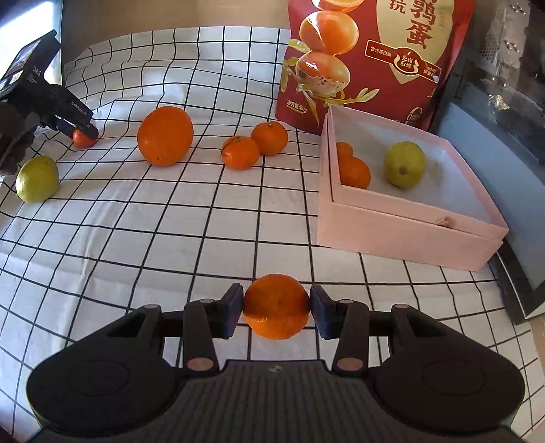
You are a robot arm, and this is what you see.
Based on the photo, is the small mandarin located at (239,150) too wide to grip with fingers that open to 26 millimeters?
Yes.
I need the image direction: is the cloth located at (127,234) up or down from the small mandarin in this shot?
down
Which direction in the image, down or up, should the cloth located at (127,234) be moved toward the yellow-green fruit located at (404,159)?
up
left or right: which way does the pink box located at (387,220) go to reach the small mandarin?
left
Is the small mandarin sitting left or right of the cloth located at (127,234) in the photo?
right
To place the cloth located at (127,234) at the yellow-green fruit located at (404,159), which direction across the image would it travel, left or right?
right
To head to the pink box located at (387,220), should the small mandarin move down or up in the image?
down
